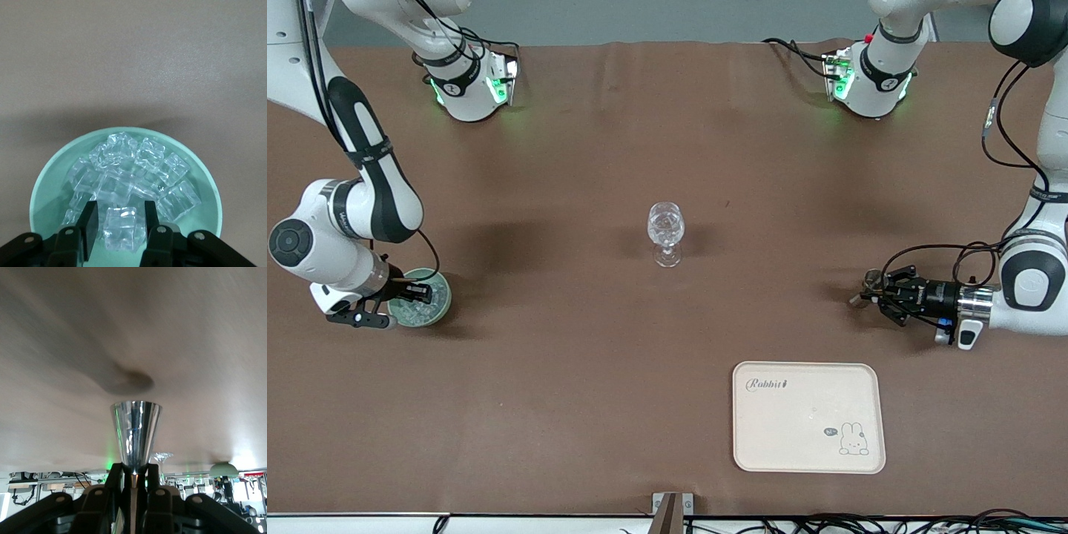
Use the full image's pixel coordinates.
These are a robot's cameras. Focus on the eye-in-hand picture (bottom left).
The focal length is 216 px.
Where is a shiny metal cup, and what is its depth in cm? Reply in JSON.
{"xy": [135, 428], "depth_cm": 14.0}
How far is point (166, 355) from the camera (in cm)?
12.8
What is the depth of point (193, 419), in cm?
26.2
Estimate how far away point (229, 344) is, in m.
0.12
